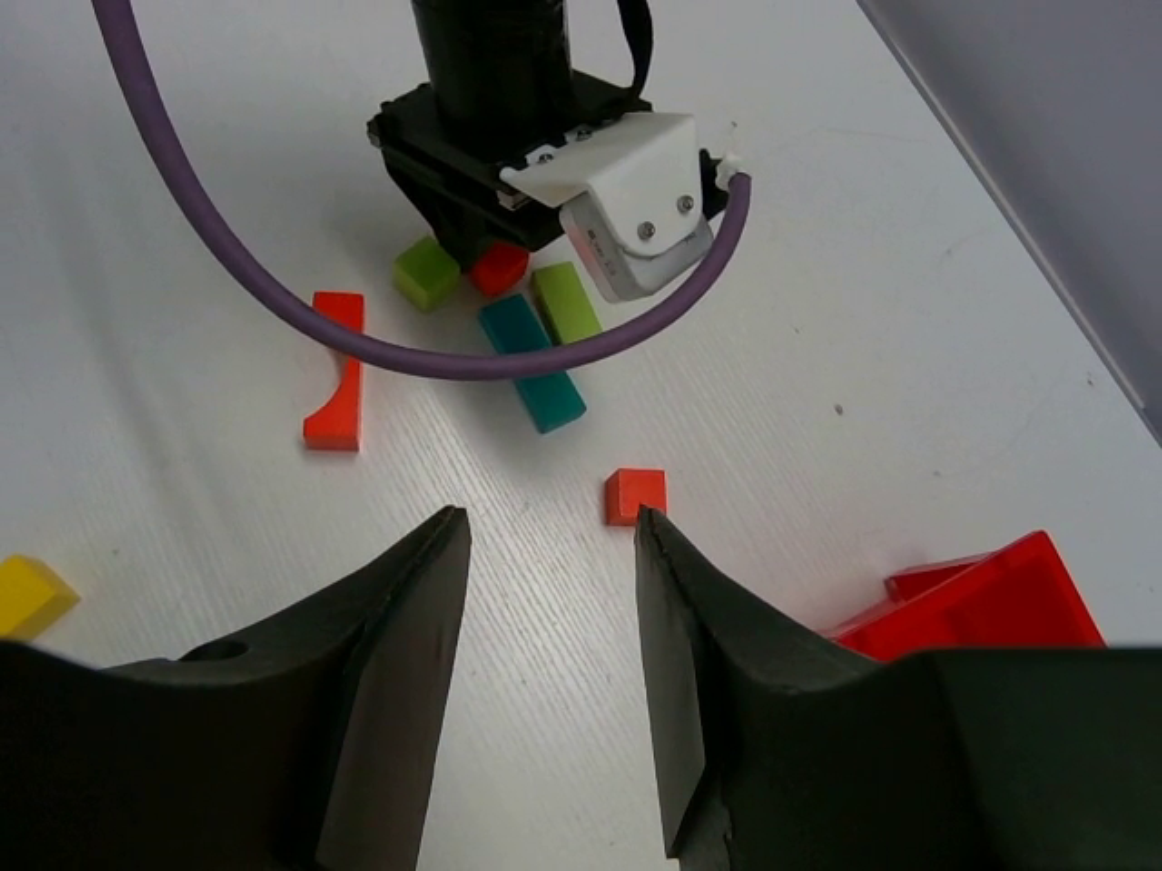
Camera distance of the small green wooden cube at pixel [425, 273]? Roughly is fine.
37 centimetres
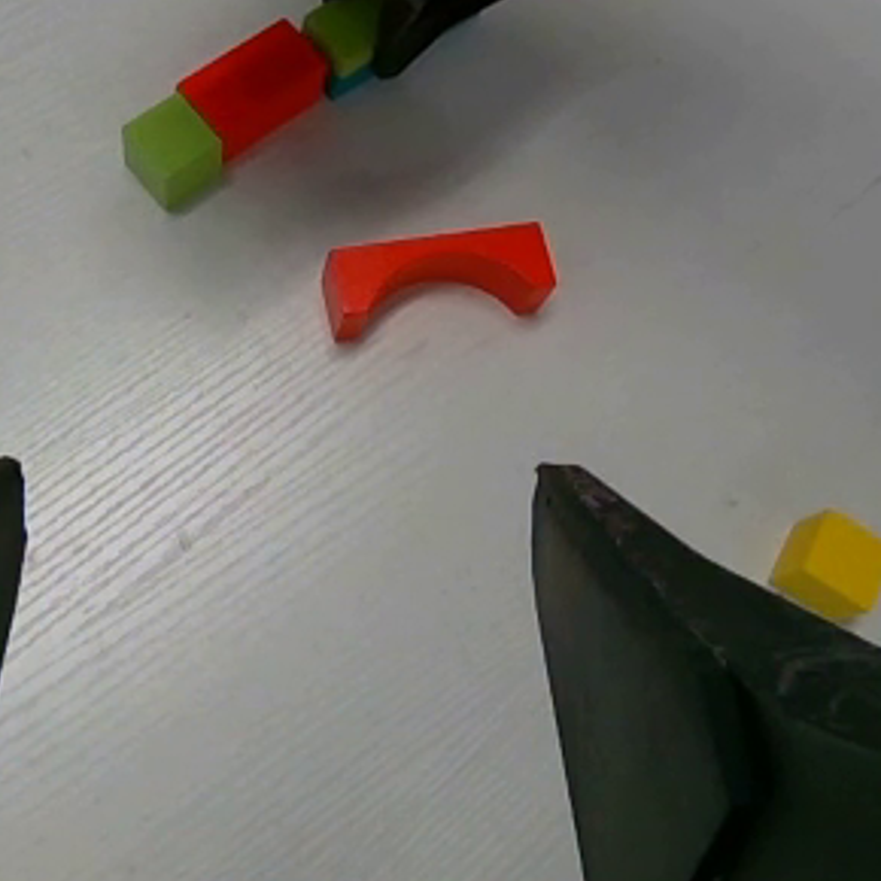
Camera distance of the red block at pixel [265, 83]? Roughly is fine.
42 centimetres
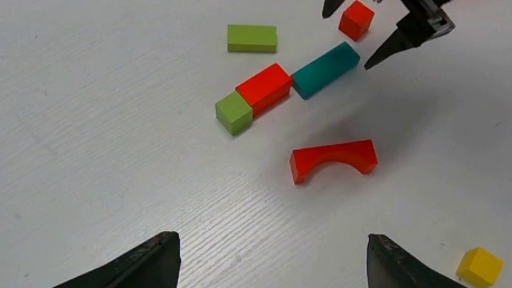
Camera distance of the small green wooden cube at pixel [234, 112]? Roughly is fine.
40 centimetres
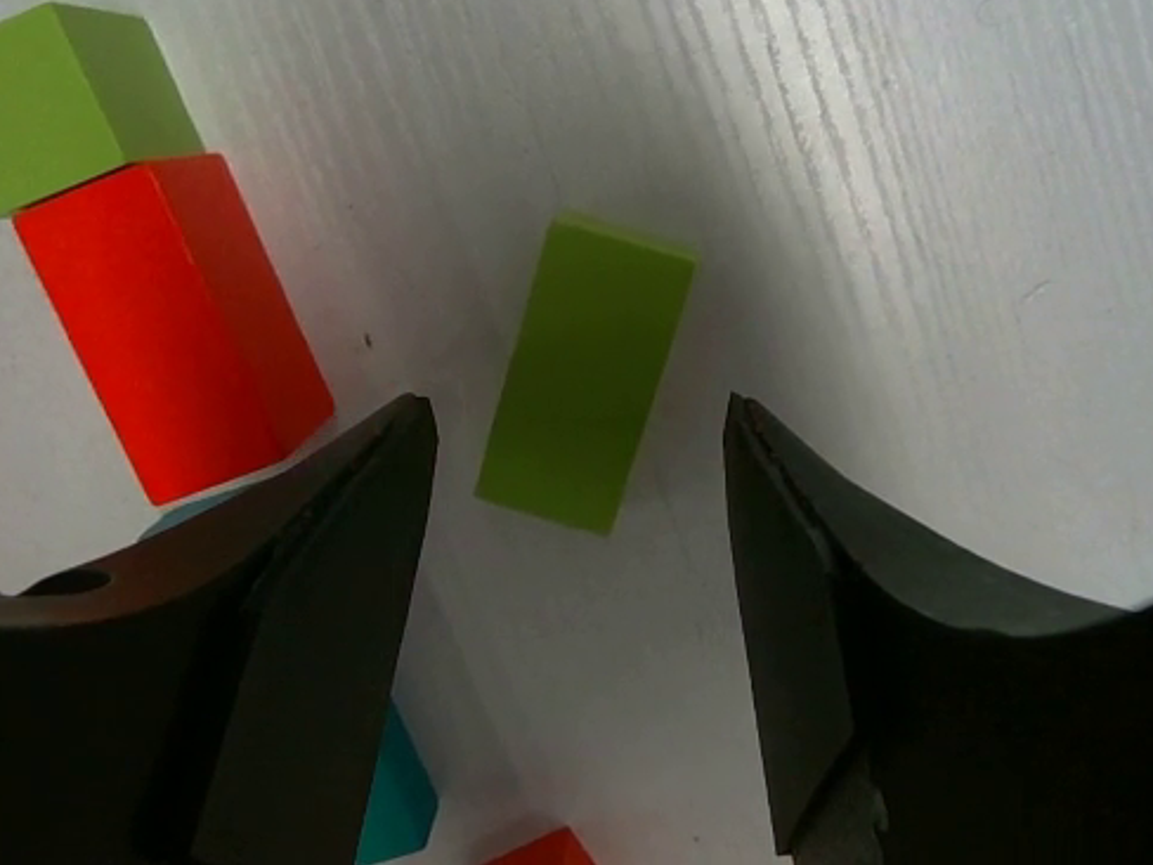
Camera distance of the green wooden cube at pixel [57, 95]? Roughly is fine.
13 centimetres
